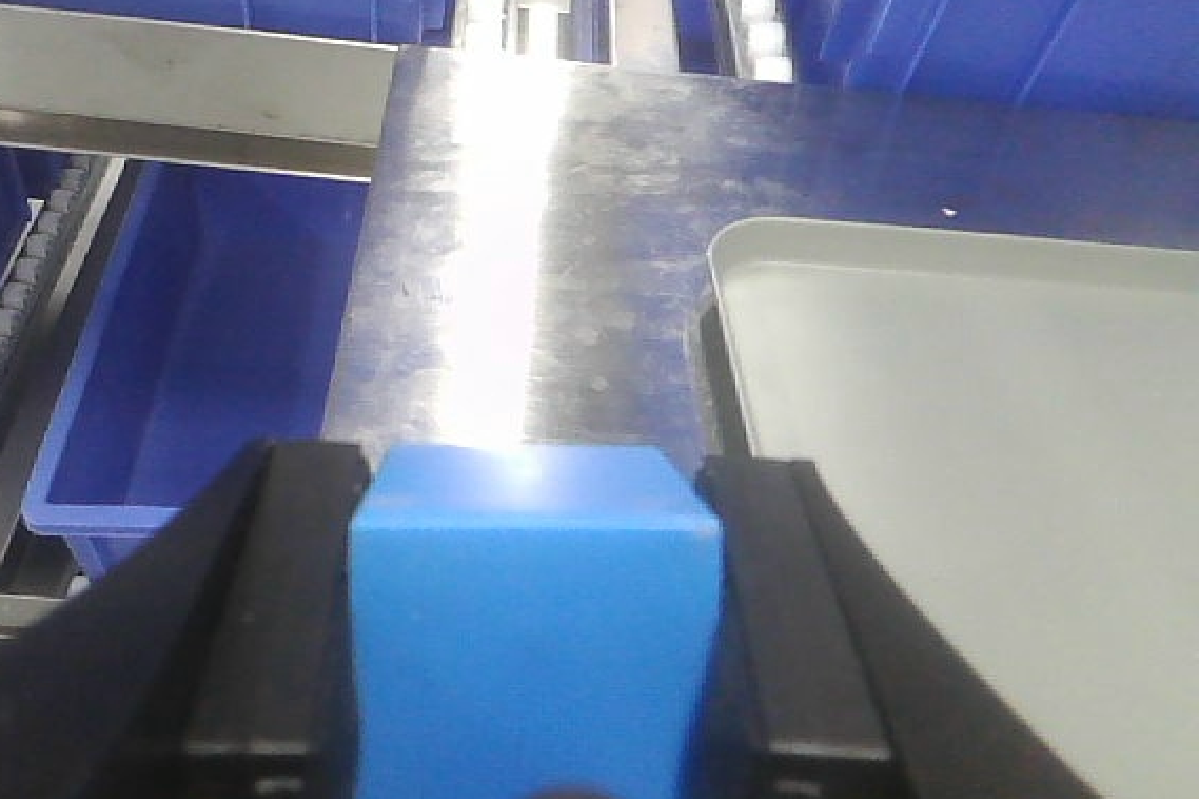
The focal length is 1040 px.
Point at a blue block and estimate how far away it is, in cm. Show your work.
Pixel: (536, 622)
Edges: (352, 646), (712, 649)
Size in the image = sqrt((712 - 352)^2 + (649 - 646)^2) = 360 px
Actual size: about 3.3 cm
Depth = focal length * actual size / size in the image = 1040 * 3.3 / 360 = 9.5 cm
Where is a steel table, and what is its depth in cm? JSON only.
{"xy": [525, 262], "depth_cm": 41.9}
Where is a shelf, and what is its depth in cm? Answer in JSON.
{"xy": [127, 81], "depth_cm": 59.0}
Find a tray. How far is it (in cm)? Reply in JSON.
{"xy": [989, 452], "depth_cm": 35.6}
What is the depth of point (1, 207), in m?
1.151
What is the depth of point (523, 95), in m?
0.519
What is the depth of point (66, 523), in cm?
79.5
